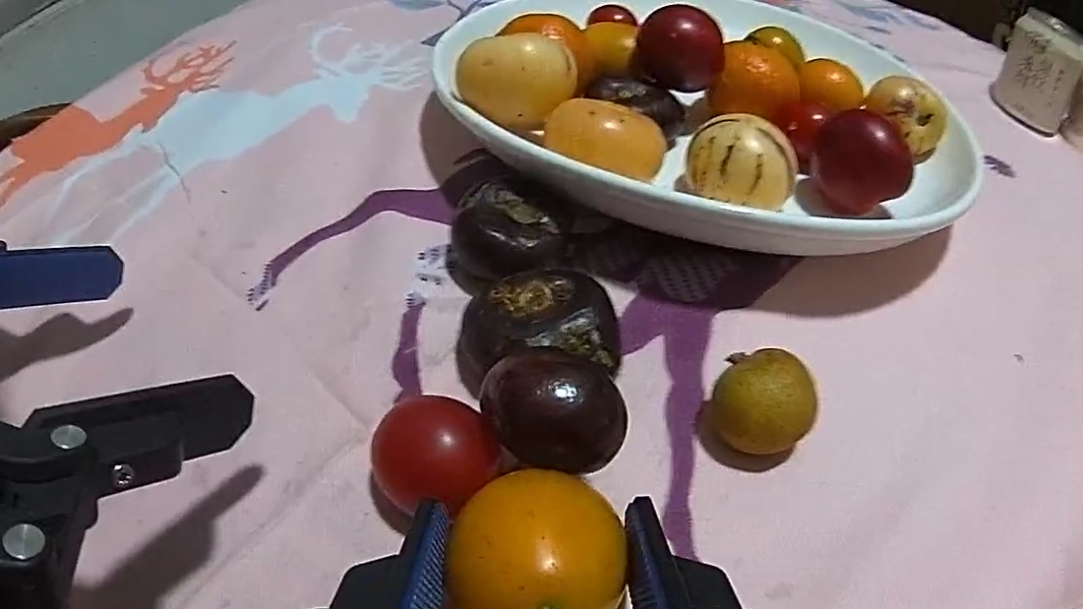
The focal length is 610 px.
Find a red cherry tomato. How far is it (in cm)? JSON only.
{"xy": [433, 448], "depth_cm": 12.9}
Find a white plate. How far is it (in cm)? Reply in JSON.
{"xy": [946, 181], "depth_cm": 21.1}
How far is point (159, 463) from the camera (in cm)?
10.1
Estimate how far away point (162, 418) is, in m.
0.106
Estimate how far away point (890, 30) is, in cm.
41.2
